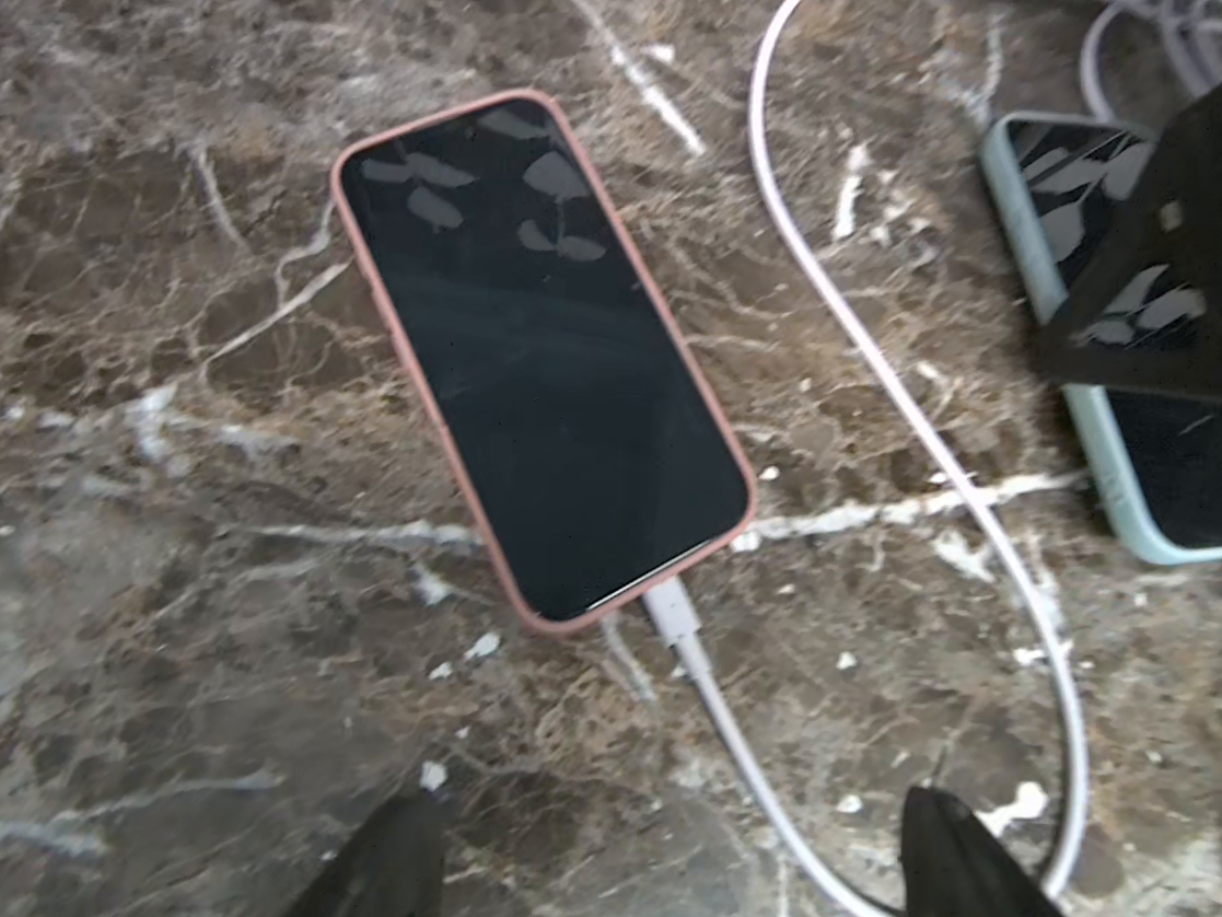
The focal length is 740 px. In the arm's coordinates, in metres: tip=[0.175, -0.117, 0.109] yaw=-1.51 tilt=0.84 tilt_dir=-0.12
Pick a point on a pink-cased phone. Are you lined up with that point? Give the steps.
Pink-cased phone: pixel (546, 363)
Spot straight below the gripper: (593, 764)
Gap right in the image ≈ -0.017 m
Gap up in the image ≈ 0.098 m
Image right, in the arm's axes = (cos(yaw), sin(yaw)) = (cos(-1.51), sin(-1.51)) = (0.061, -0.998)
Image up, in the arm's axes = (-sin(yaw), cos(yaw)) = (0.998, 0.061)
Move = gap right · image right + gap up · image up = -0.017 · (0.061, -0.998) + 0.098 · (0.998, 0.061) = (0.097, 0.023) m
New position = tip + move = (0.175, -0.117) + (0.097, 0.023) = (0.272, -0.094) m
Distance to move = √(0.097² + 0.023²) = 0.100 m
Lined up (within 0.02 m)? 0.100 ≥ 0.02, so no
